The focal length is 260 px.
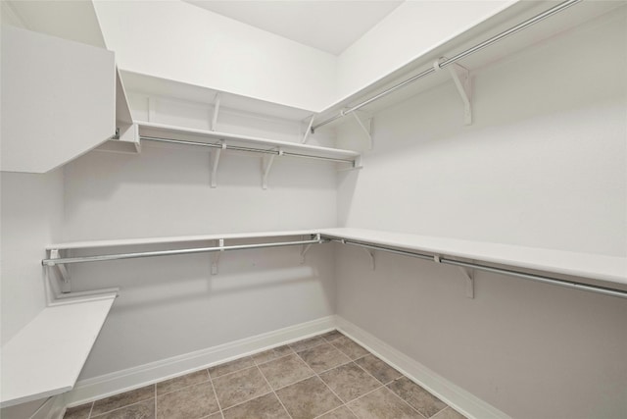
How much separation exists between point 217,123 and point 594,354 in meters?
2.70

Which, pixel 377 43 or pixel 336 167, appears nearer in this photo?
pixel 377 43

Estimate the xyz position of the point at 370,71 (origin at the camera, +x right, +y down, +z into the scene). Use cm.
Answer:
(53, -128, 244)

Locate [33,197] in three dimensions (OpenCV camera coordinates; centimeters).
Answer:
(-137, -6, 130)

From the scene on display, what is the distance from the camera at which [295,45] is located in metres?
2.61

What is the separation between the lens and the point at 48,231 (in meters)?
1.49

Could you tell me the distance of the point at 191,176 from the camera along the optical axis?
2.12m

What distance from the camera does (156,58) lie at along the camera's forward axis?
1971 mm

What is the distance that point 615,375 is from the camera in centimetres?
114

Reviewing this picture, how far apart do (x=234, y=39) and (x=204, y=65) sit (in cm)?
38

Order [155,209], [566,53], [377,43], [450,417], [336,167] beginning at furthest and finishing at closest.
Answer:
[336,167] → [377,43] → [155,209] → [450,417] → [566,53]

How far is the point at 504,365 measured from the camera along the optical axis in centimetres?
150

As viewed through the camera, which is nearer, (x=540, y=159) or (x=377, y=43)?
(x=540, y=159)

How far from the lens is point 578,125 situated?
4.06 feet

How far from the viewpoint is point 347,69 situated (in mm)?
2744

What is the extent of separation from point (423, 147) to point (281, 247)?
151cm

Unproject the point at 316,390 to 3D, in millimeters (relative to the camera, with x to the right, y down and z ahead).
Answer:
(25, 1295, 1896)

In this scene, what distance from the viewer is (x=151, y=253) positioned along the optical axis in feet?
5.68

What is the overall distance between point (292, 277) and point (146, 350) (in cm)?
128

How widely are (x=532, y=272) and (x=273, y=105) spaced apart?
207 centimetres

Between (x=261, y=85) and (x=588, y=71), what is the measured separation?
7.12 ft

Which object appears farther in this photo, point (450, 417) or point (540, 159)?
point (450, 417)

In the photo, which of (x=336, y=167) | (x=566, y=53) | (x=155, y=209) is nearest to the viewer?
(x=566, y=53)
